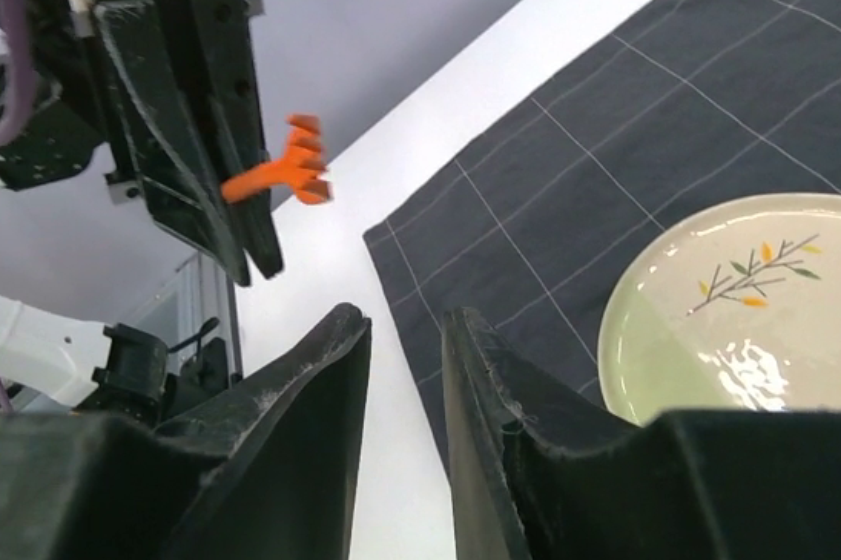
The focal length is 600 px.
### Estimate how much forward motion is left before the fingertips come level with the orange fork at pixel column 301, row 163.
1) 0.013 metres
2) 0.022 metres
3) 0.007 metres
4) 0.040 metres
4

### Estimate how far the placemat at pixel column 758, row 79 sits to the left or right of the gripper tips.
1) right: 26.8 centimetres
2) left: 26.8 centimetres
1

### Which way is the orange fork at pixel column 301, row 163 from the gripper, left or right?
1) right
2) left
2

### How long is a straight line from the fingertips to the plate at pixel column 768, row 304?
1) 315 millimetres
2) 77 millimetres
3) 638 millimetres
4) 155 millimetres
1

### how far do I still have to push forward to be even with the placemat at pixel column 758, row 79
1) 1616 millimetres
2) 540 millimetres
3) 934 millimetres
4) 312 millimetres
4

